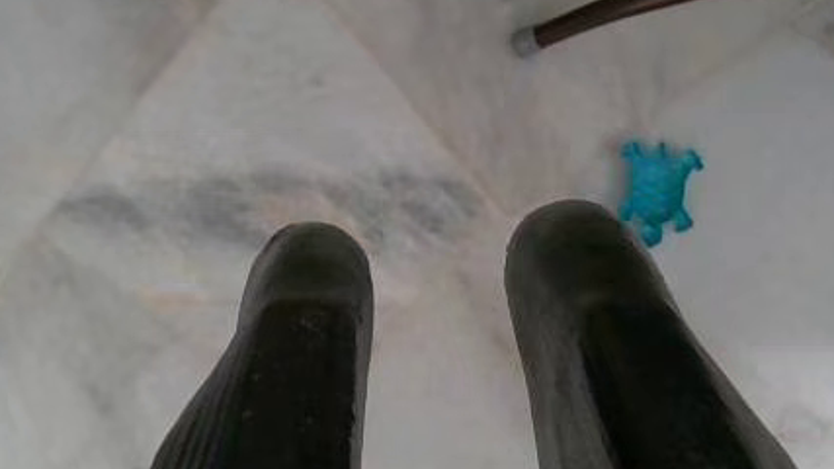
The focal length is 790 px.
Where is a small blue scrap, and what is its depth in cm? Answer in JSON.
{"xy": [659, 172], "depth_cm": 67.2}
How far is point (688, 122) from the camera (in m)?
0.70
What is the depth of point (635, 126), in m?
0.70
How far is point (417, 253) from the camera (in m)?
0.70
